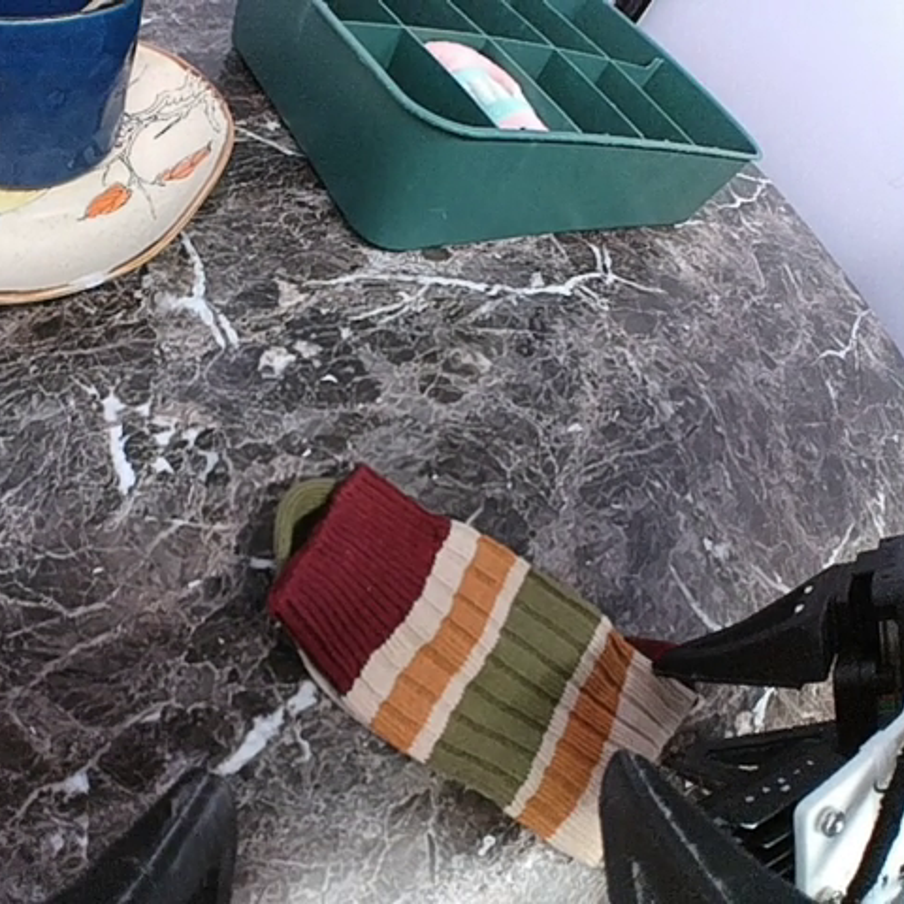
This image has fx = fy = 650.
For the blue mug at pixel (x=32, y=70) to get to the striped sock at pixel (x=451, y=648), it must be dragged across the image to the right.
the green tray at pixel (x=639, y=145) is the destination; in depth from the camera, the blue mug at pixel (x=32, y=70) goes farther
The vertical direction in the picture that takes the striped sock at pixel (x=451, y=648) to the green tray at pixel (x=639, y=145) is up.
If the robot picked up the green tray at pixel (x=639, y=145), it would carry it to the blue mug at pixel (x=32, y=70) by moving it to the left in the frame.
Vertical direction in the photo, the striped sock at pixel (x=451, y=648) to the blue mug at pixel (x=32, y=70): up.
